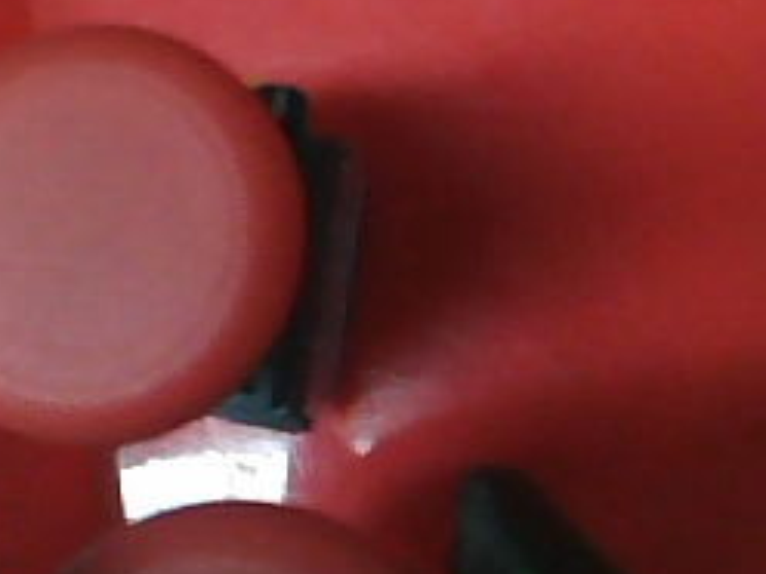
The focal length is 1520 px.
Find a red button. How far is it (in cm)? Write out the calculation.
Location: (103, 205)
Endpoints: (101, 29), (101, 442)
Span in pixels = 442 - 29 = 413 px
Actual span: about 3.9 cm
Depth = focal length * actual span / span in pixels = 1520 * 3.9 / 413 = 14.4 cm
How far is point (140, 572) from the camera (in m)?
0.10
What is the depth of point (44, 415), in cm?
14.0
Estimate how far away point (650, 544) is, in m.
0.20
